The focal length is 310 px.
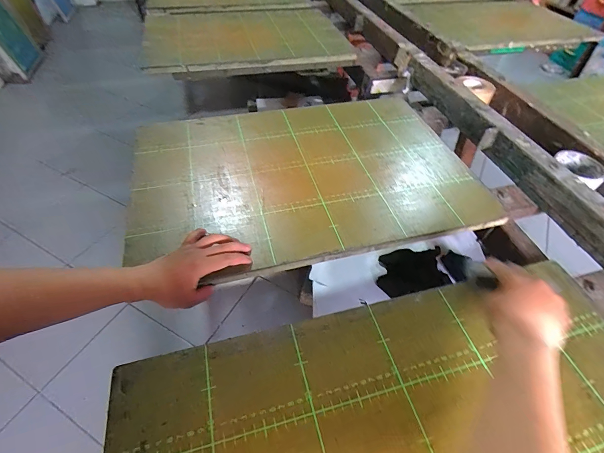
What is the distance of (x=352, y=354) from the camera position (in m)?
0.36

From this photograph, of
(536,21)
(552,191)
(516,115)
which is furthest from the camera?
(536,21)

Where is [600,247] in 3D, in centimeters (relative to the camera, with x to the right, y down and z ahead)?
(44.3, 3.1, 46.6)

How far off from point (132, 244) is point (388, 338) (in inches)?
14.73

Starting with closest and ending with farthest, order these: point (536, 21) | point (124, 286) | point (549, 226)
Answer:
point (124, 286)
point (536, 21)
point (549, 226)

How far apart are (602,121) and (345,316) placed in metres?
0.76

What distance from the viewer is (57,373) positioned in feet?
3.81

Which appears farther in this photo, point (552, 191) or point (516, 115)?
point (516, 115)

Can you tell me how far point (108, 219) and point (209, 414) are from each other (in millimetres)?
1795

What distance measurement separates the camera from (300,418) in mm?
322

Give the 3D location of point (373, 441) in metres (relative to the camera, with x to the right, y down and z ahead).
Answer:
(0.071, 0.213, 0.312)

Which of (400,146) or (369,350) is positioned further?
(400,146)

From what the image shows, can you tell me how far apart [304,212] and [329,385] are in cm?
25.7

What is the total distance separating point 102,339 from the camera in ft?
4.08

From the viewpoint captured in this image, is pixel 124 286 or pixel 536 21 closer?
pixel 124 286

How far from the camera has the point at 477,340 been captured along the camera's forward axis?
38.1 centimetres

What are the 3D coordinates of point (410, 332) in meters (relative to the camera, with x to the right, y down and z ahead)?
(0.132, 0.130, 0.383)

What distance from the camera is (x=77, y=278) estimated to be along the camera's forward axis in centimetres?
33.9

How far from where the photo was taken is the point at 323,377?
0.35 meters

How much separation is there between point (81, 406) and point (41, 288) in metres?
1.20

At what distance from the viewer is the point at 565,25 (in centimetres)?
125.2

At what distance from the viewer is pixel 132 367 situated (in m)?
0.34

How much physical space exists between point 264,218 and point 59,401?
3.985 feet
